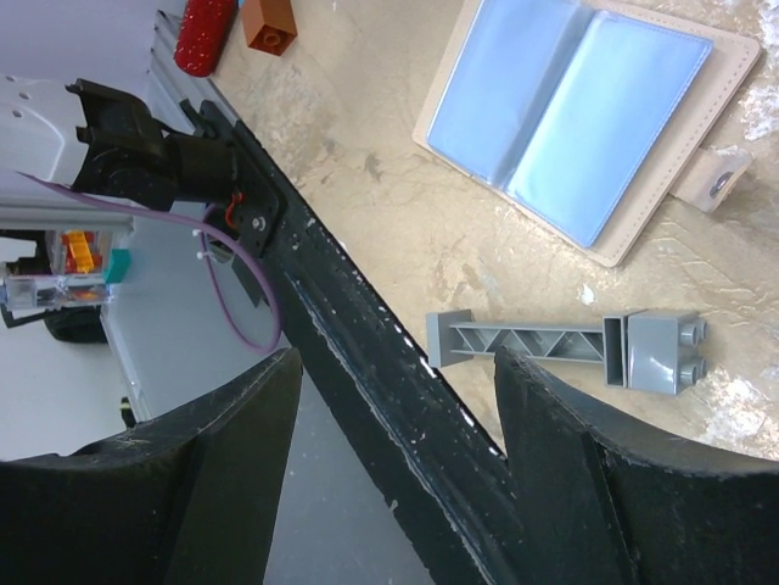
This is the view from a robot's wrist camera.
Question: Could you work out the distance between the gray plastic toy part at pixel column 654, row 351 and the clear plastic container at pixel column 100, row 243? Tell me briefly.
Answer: Roughly 119.0cm in a straight line.

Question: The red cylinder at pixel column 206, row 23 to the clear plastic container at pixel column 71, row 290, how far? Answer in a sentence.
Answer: The distance is about 57.6cm.

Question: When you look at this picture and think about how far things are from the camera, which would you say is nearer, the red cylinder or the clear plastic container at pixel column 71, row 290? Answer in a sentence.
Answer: The red cylinder is the nearer one.

